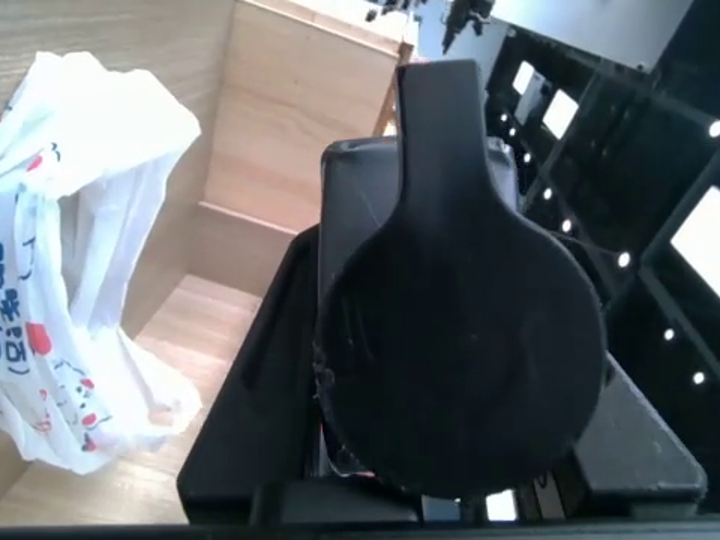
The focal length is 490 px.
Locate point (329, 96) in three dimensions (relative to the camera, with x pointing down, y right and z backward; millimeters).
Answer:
(-260, -46, -730)

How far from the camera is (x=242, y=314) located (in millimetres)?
762

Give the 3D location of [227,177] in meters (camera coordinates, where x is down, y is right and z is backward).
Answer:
(-0.152, -0.217, -0.799)

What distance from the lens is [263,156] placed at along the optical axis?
30.44 inches

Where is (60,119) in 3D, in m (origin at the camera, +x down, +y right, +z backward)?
(-0.099, -0.197, -0.318)

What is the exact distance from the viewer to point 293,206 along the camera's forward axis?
31.31 inches

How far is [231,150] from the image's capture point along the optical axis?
0.784 metres

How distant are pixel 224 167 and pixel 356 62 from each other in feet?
0.880

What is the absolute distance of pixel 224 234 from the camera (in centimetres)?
80.6

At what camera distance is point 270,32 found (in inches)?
27.72

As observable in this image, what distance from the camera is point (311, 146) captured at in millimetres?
756

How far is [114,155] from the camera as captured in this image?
0.320 m

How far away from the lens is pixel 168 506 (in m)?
0.485
